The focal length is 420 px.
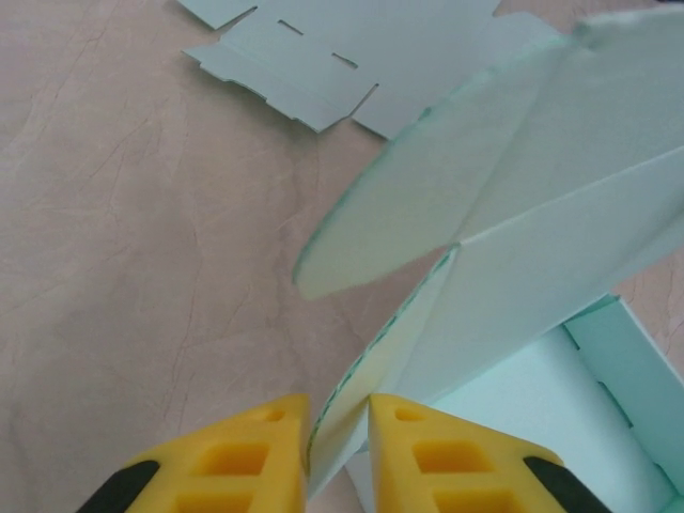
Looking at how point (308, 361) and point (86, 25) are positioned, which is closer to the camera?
point (308, 361)

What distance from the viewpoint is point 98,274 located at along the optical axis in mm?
191

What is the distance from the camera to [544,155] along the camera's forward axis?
2.72 inches

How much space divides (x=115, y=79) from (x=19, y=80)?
0.047 metres

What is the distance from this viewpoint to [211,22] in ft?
0.895

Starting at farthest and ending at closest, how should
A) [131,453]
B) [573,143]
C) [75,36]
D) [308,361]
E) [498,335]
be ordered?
[75,36], [308,361], [131,453], [498,335], [573,143]

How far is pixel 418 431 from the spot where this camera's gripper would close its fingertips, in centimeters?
2.5

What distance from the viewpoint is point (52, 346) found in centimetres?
17.4

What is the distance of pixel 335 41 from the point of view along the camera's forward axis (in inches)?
11.74

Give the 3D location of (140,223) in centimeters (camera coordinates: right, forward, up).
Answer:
(-9.7, 20.7, 1.7)

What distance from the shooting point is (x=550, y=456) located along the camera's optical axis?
0.210 feet

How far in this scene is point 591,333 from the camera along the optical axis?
0.682 ft

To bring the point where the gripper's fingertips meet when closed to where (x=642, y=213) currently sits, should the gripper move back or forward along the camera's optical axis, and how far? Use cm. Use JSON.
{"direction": "forward", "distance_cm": 2.6}

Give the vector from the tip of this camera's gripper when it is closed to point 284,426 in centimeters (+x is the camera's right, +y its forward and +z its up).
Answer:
(-1.0, -1.9, 0.5)

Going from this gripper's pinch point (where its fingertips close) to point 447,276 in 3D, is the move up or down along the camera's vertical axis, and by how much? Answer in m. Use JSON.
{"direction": "up", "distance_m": 0.032}

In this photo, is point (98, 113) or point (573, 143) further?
point (98, 113)

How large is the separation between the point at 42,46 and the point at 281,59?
5.45 inches

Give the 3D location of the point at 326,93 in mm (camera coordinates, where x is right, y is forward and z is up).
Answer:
(-6, 274, 108)

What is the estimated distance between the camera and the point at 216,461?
0.233 ft

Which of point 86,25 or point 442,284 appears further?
point 86,25

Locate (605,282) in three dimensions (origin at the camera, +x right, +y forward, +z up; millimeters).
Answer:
(104, 160, -10)

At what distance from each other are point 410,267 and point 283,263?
0.071m

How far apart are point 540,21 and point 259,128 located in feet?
0.966

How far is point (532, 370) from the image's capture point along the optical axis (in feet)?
0.689

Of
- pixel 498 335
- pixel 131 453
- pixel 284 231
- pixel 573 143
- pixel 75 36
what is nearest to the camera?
pixel 573 143

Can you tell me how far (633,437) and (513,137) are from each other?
21.5 centimetres

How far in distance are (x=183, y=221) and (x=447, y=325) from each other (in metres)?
0.156
